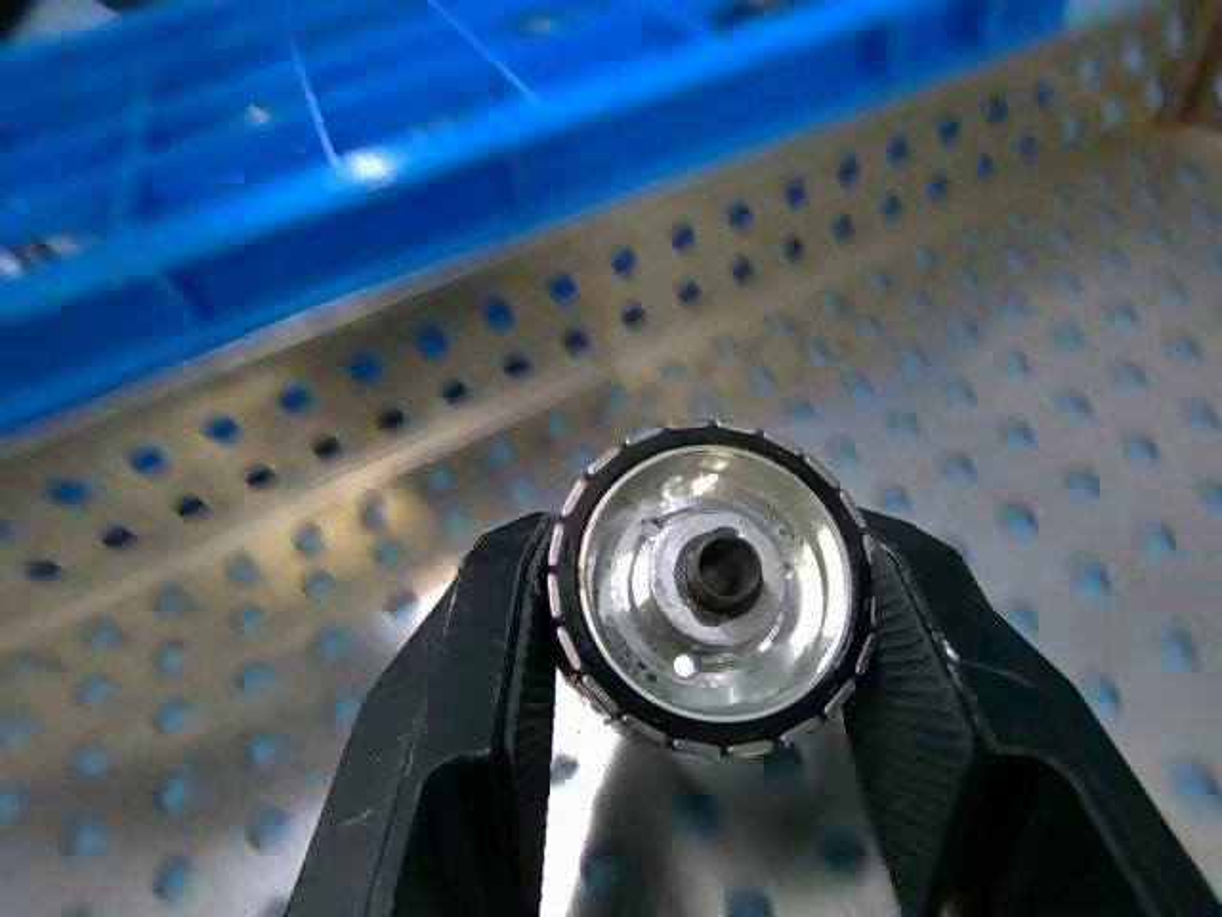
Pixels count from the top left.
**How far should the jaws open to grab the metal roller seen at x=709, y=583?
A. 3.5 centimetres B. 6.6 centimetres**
A

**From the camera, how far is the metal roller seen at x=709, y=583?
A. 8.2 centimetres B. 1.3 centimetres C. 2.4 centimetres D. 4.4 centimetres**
A

